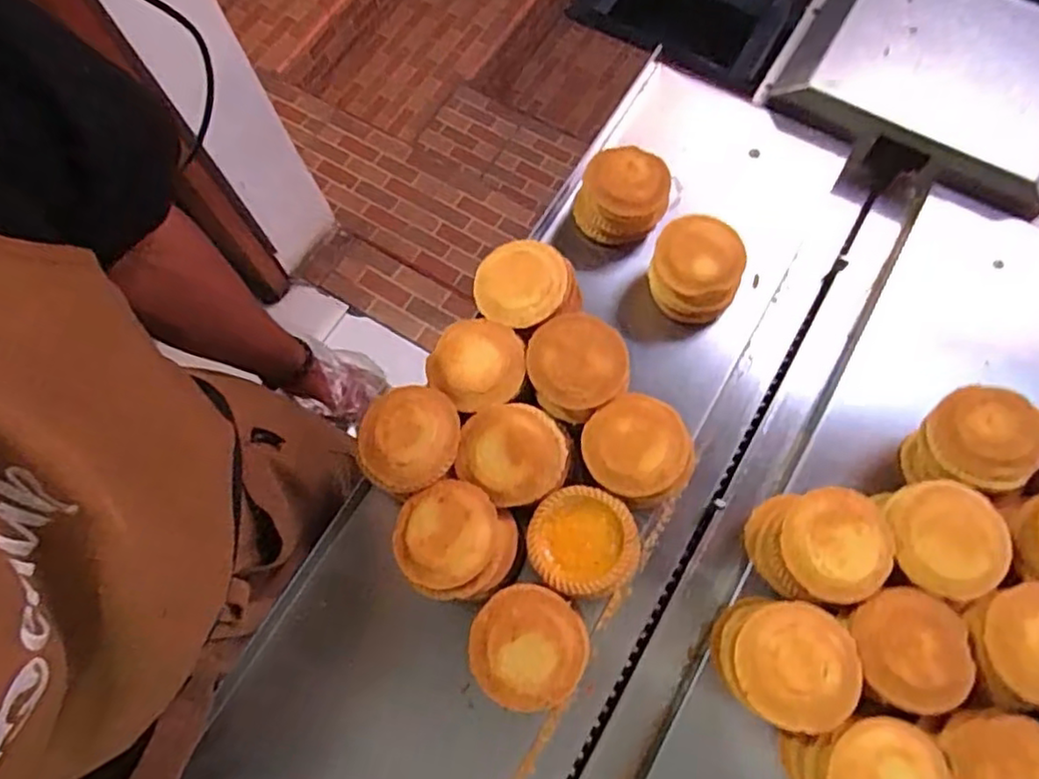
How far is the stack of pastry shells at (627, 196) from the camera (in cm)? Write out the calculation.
Edge pixels: (621, 146), (621, 246)
Real span: about 8.8 cm
Span in the image = 246 - 146 = 100 px
Focal length: about 660 px
Depth = focal length * real span / span in the image = 660 * 8.8 / 100 = 58.1 cm
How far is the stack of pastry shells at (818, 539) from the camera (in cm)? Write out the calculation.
Edge pixels: (743, 546), (895, 546)
Real span: about 10.6 cm
Span in the image = 895 - 743 = 152 px
Depth = focal length * real span / span in the image = 660 * 10.6 / 152 = 46.0 cm
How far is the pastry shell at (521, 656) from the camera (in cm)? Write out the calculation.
Edge pixels: (528, 583), (528, 713)
Real span: about 8.3 cm
Span in the image = 713 - 583 = 130 px
Depth = focal length * real span / span in the image = 660 * 8.3 / 130 = 42.1 cm
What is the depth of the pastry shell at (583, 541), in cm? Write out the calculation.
Edge pixels: (525, 543), (641, 543)
Real span: about 7.9 cm
Span in the image = 641 - 525 = 116 px
Depth = focal length * real span / span in the image = 660 * 7.9 / 116 = 44.9 cm
